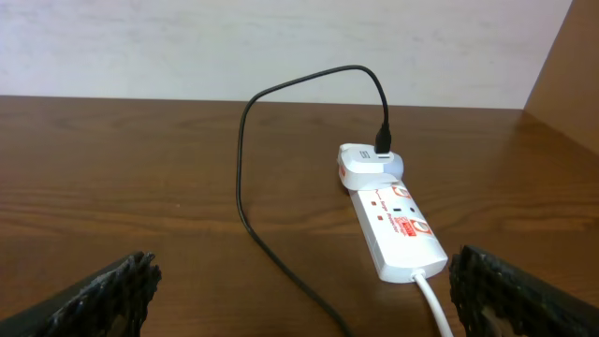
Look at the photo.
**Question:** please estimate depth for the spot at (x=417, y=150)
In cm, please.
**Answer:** 47

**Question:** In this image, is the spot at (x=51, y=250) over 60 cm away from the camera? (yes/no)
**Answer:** no

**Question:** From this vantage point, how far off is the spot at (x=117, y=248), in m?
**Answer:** 0.29

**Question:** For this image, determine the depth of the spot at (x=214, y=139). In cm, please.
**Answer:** 46

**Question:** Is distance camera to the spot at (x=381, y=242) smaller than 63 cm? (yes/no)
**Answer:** yes

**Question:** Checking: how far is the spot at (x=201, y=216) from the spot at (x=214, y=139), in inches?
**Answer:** 7

